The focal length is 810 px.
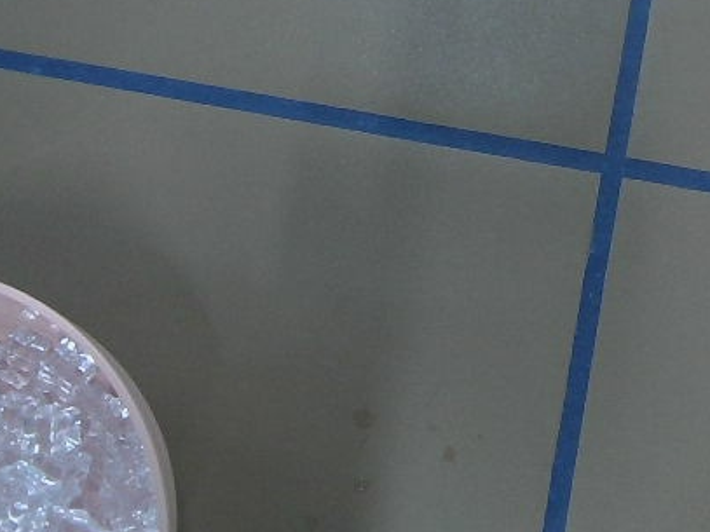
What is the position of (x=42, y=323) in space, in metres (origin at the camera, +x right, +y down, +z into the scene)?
(-0.130, 0.024, 0.342)

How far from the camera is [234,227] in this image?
0.40m

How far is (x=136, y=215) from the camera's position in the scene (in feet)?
1.31

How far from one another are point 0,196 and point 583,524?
0.32 meters

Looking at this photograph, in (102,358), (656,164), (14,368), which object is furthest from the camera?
(656,164)

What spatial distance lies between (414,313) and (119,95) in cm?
18.3

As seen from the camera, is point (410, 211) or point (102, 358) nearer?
point (102, 358)

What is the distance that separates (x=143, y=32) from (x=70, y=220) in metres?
0.10

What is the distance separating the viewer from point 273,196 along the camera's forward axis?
39.7 centimetres

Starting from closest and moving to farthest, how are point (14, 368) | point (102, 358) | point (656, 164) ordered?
point (102, 358) → point (14, 368) → point (656, 164)

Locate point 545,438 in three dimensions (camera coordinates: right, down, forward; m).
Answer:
(0.089, 0.081, 0.376)

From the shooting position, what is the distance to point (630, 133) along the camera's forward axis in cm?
38.9

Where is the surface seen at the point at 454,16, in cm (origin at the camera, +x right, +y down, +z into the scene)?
(5.0, -12.5, 40.1)

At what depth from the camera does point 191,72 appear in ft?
1.33

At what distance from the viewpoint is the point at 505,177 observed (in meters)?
0.39

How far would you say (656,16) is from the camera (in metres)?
0.39

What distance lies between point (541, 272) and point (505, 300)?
0.02 meters

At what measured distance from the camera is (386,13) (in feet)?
1.32

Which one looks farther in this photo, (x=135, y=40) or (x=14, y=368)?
(x=135, y=40)

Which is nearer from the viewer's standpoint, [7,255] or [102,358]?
[102,358]

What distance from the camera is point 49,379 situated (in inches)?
14.01

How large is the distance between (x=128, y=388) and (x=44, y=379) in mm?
72

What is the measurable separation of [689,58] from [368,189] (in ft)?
0.56
